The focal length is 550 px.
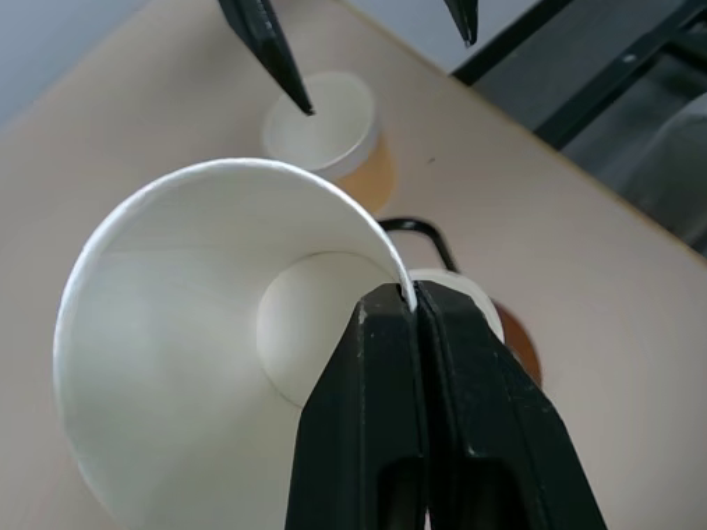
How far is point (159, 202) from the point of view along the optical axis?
10.2 cm

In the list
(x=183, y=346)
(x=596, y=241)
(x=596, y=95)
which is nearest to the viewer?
(x=183, y=346)

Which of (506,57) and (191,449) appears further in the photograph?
(506,57)

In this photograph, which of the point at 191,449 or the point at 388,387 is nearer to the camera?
the point at 388,387

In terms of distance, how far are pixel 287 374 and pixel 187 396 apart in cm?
3.6

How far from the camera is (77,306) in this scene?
10.5 cm

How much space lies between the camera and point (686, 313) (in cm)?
30.0

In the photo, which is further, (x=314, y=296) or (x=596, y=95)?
(x=596, y=95)

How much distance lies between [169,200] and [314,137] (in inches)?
8.96

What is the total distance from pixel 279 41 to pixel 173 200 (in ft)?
0.325

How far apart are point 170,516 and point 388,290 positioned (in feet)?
0.192

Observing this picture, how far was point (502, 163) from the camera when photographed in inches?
14.46

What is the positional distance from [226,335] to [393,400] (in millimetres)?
100

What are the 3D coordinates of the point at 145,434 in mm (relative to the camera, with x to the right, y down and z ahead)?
(-44, 36, 115)

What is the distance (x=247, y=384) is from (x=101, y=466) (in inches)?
2.37

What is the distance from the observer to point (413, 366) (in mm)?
69

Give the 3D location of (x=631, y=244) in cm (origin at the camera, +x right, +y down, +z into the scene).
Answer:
(16.3, -1.2, 32.3)

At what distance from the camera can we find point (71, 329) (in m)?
0.104

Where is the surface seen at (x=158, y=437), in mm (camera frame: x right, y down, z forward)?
(-42, 37, 118)

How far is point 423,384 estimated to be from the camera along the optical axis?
0.073 m

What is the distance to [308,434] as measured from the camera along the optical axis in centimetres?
6.3

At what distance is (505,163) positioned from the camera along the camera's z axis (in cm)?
36.7

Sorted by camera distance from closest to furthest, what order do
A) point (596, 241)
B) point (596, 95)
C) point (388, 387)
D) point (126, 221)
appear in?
point (388, 387), point (126, 221), point (596, 241), point (596, 95)
